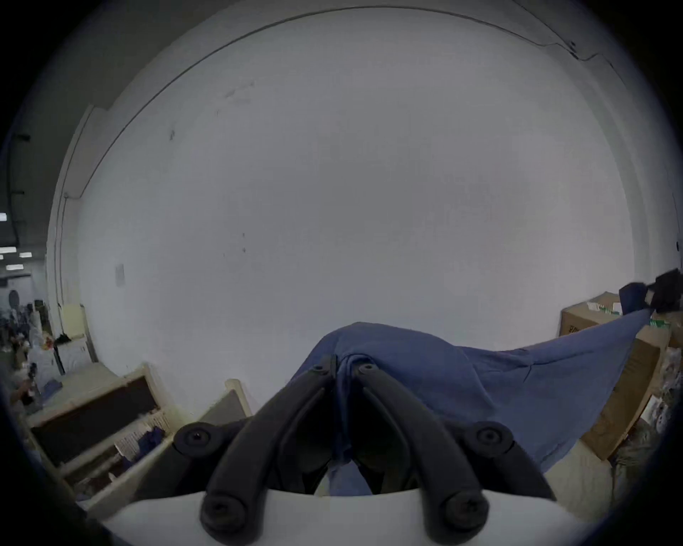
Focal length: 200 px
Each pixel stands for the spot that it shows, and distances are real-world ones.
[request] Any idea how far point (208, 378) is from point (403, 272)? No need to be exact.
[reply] approx 101 cm
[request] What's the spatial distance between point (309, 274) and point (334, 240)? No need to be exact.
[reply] It's about 14 cm.
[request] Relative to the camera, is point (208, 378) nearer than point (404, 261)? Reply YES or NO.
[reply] NO
